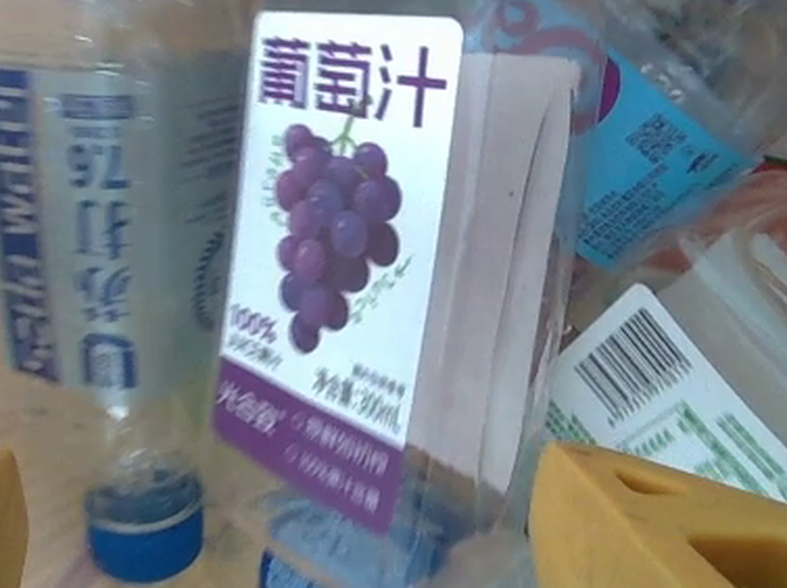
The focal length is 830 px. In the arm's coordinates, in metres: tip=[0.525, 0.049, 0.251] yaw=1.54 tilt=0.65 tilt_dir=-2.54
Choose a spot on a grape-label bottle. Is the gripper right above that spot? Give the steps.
Grape-label bottle: at (378, 232)
Spot straight below the gripper: (407, 396)
Error right in the picture ≈ -0.004 m
Error up in the picture ≈ 0.029 m
Picture right, in the arm's axes = (cos(yaw), sin(yaw)) = (cos(1.54), sin(1.54)) = (0.031, 1.000)
Picture up, in the arm's axes = (-sin(yaw), cos(yaw)) = (-1.000, 0.031)
Move = error right · picture right + error up · picture up = -0.004 · (0.031, 1.000) + 0.029 · (-1.000, 0.031) = (-0.029, -0.003) m
Goal = tip + move = (0.525, 0.049) + (-0.029, -0.003) = (0.496, 0.046) m
Distance to move = √((-0.029)² + (-0.003)²) = 0.029 m
Lined up (within 0.02 m)? 0.029 ≥ 0.02, so no
